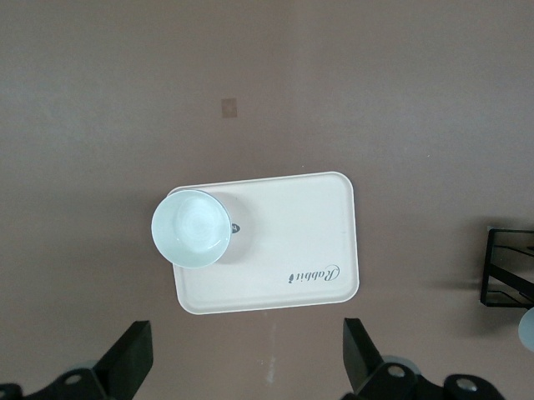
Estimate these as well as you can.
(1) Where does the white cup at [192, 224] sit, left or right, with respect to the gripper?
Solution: Left.
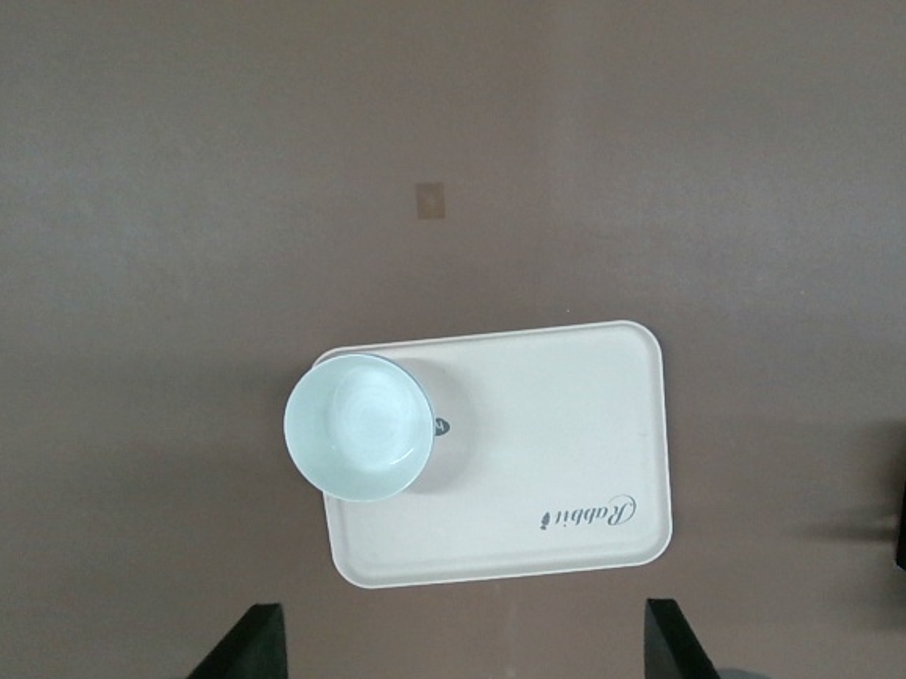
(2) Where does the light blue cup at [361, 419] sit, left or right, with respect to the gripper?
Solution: Left.
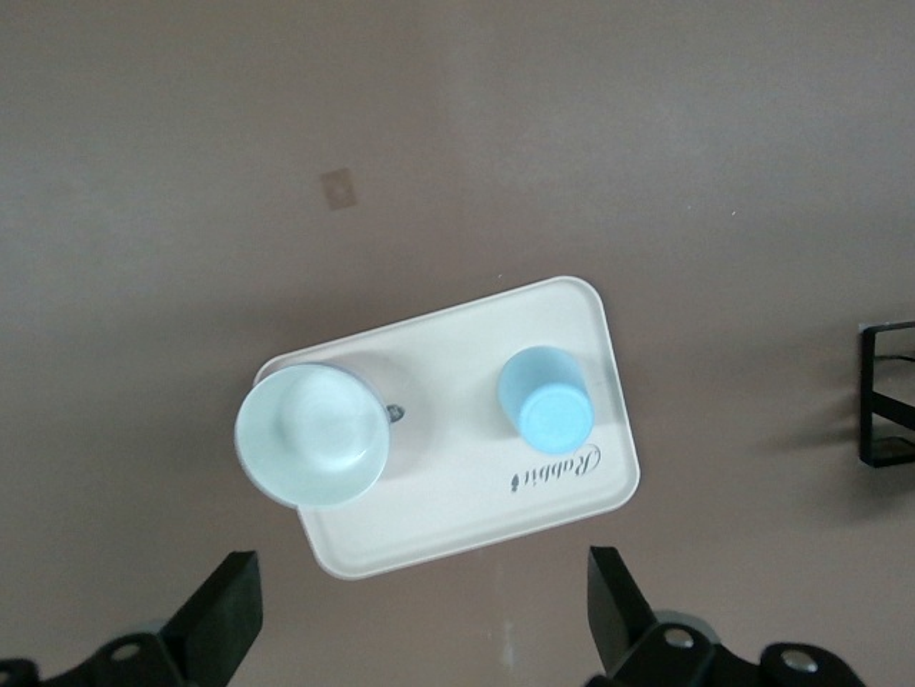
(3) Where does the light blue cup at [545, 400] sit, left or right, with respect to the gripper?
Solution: Right.
